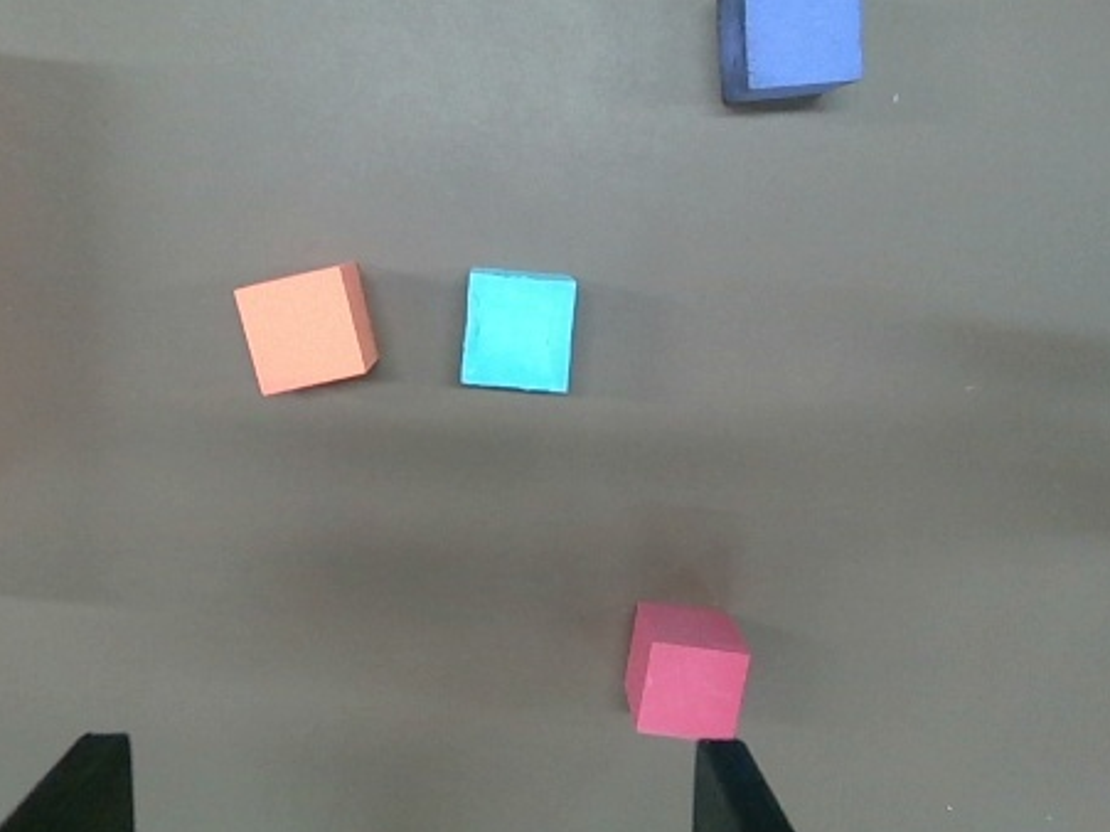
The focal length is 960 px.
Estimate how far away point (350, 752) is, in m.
0.637
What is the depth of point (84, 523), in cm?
60.9
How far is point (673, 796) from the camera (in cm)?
63.8
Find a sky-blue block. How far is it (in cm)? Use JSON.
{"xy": [515, 313], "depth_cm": 51.2}
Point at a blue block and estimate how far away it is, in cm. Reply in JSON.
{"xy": [791, 20], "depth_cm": 48.4}
